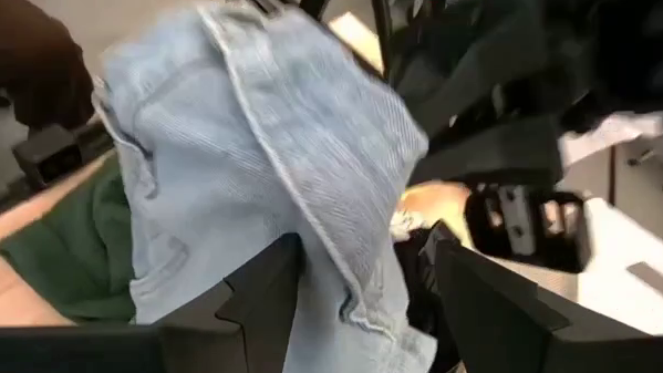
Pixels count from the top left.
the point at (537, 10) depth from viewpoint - 11.7 cm
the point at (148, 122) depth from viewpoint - 11.5 cm
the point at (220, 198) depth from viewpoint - 11.6 cm
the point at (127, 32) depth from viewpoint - 141.1 cm
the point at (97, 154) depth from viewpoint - 39.4 cm
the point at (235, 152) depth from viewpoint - 10.9 cm
